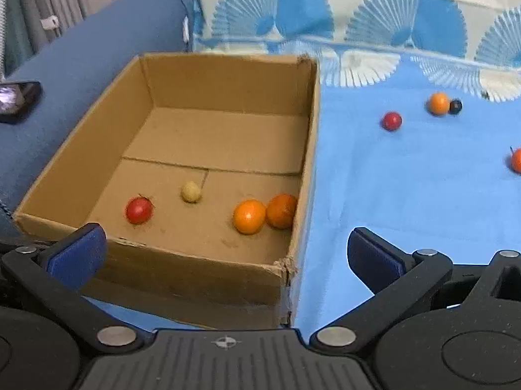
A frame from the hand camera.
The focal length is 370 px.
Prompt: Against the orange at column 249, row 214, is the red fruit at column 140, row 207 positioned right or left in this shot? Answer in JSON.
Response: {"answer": "left"}

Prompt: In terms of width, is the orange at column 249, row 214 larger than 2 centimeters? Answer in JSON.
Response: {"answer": true}

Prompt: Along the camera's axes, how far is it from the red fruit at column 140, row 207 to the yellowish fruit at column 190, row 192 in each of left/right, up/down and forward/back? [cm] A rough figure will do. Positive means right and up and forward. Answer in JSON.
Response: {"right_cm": 6, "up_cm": 2, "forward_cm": 2}

